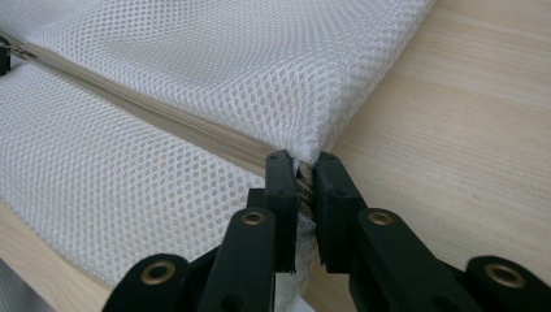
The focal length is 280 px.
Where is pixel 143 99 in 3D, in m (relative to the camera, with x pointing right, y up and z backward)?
(-0.075, 0.032, -0.161)

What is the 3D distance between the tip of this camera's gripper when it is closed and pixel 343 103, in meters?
0.032

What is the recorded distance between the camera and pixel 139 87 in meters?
0.160

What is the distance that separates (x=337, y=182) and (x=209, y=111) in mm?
70

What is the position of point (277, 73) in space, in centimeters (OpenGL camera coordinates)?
(0.1, 3.1, -10.8)

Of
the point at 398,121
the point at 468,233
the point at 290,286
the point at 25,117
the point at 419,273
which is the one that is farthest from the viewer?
the point at 25,117

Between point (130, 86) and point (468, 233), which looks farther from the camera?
point (130, 86)

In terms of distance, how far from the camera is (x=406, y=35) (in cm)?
13.0

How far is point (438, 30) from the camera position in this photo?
0.159 m

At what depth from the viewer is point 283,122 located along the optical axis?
0.346 feet

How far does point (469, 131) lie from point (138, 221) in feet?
0.513

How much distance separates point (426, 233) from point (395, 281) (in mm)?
84

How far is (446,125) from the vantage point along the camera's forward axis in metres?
0.137

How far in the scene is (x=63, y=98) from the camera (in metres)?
0.178

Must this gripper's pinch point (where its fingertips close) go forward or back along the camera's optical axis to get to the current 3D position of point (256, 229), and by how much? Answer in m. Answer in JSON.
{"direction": "back", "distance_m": 0.048}

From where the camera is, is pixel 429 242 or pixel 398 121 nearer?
pixel 429 242

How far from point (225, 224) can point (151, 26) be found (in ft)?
0.482

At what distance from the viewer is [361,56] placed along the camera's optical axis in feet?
0.350

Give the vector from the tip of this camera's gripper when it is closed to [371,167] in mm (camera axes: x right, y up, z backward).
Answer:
(38, 1, -24)

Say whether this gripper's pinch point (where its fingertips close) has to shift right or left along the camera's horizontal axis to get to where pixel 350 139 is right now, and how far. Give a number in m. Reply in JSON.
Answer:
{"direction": "right", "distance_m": 0.030}

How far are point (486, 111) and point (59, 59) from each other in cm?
25.1

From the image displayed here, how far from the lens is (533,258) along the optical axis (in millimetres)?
109

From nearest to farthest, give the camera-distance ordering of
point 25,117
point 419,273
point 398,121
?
point 419,273, point 398,121, point 25,117

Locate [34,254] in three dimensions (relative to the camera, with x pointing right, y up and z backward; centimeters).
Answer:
(-13.4, -5.5, -15.6)

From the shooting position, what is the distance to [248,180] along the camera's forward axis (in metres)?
0.108

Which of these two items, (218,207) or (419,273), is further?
(218,207)

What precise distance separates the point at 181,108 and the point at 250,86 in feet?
0.153
